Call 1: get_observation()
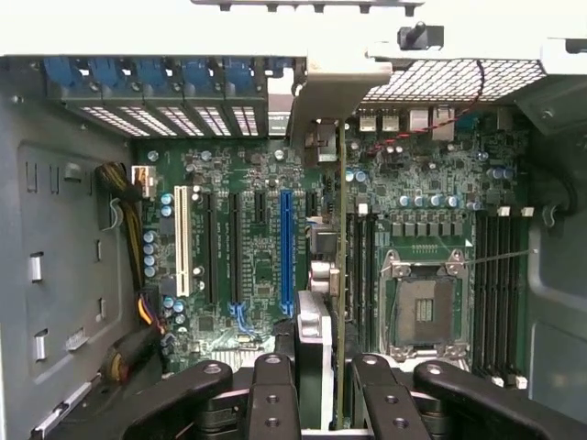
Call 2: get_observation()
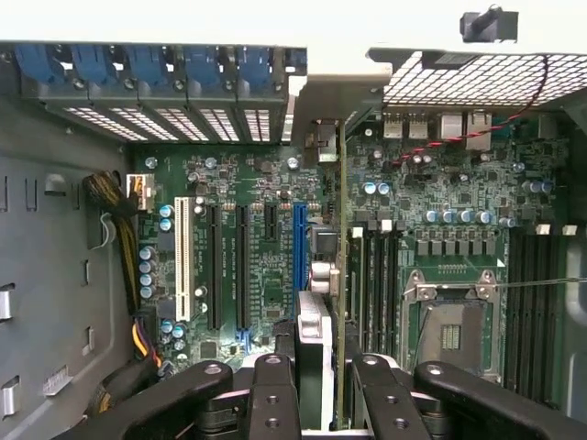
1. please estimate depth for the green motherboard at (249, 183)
~260 millimeters
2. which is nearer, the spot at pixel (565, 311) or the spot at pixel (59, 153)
The spot at pixel (59, 153)
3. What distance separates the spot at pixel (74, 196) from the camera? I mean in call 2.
~189 millimeters
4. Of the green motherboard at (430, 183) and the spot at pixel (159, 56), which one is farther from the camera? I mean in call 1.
The green motherboard at (430, 183)
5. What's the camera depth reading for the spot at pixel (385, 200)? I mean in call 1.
~298 millimeters
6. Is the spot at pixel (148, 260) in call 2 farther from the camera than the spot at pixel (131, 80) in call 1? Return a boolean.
True
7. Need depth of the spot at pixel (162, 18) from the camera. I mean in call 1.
~137 millimeters
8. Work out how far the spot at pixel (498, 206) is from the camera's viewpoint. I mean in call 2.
~271 millimeters
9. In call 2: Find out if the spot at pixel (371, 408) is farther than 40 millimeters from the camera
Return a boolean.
True
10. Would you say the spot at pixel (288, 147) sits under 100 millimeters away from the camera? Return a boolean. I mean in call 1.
False
